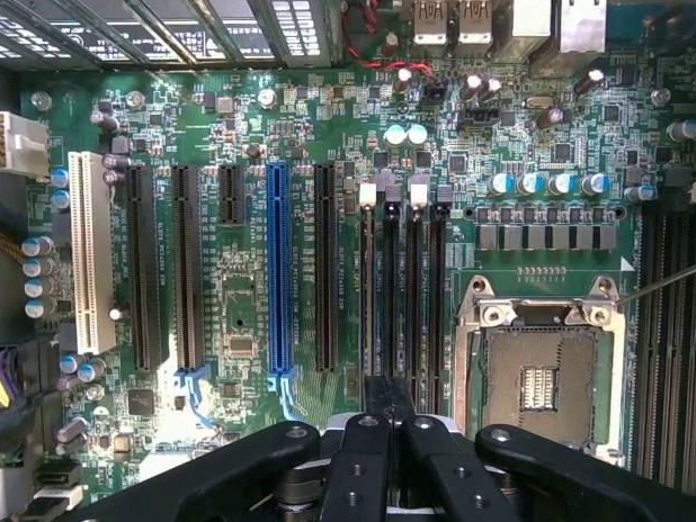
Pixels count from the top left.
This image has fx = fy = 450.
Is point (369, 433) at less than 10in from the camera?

yes

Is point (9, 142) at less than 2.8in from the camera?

no

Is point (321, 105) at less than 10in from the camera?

yes

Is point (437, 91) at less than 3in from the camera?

no

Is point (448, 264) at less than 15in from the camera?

yes

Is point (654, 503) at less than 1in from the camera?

no

